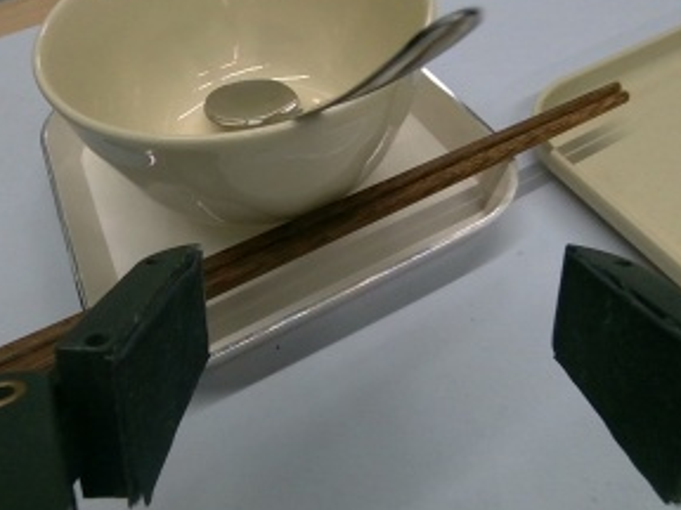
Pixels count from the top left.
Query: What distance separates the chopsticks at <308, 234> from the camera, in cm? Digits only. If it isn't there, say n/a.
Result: 15.8
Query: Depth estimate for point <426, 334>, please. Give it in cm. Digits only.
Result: 16.3
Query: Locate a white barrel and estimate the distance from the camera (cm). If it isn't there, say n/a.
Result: n/a
